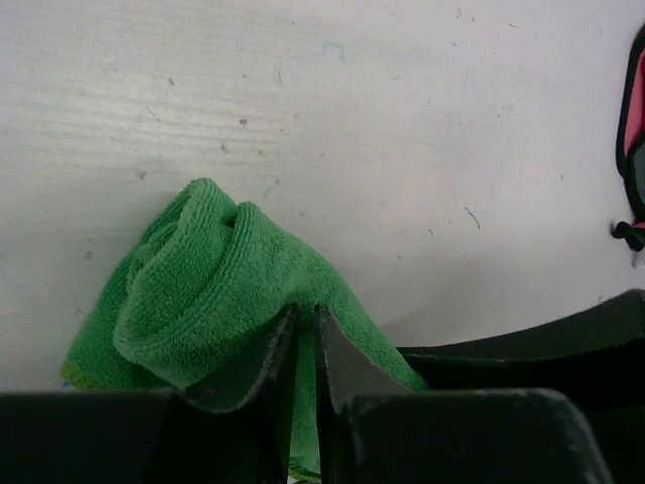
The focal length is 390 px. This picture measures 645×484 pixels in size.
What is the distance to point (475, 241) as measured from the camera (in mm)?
286

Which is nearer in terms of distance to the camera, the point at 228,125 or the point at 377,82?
the point at 228,125

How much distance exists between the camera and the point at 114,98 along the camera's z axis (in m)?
0.15

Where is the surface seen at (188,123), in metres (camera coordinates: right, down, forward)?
(-0.058, -0.051, 0.163)

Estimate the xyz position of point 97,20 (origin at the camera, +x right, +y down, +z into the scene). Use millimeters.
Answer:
(-84, -81, 141)

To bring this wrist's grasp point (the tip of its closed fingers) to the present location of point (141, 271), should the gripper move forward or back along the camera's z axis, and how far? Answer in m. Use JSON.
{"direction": "back", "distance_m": 0.030}

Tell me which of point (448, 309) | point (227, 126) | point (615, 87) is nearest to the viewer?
point (227, 126)

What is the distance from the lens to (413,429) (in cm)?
3.9

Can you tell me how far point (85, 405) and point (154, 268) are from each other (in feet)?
0.29

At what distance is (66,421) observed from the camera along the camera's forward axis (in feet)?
0.10

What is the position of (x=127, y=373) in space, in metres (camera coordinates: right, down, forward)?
(-0.068, 0.043, 0.131)

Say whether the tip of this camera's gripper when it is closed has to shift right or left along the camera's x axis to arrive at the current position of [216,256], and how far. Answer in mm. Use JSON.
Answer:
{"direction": "left", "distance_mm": 28}

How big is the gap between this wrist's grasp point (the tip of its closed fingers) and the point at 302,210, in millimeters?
66

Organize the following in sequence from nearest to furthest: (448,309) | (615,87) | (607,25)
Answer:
(448,309), (607,25), (615,87)

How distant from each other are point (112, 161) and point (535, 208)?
0.32m

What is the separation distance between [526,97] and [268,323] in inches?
11.24

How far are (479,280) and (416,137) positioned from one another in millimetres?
122

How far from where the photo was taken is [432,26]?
0.24 meters

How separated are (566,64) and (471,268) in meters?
0.21

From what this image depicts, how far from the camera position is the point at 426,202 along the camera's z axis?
25.1cm

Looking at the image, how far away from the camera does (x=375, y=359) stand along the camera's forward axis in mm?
91

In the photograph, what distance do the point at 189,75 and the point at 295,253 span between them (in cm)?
8.8

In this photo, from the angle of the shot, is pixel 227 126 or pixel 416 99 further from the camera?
pixel 416 99

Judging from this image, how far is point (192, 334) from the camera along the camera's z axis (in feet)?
0.39

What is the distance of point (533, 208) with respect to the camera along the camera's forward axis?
1.077 feet

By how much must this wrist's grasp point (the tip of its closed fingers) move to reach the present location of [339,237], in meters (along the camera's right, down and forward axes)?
(0.014, -0.029, 0.066)
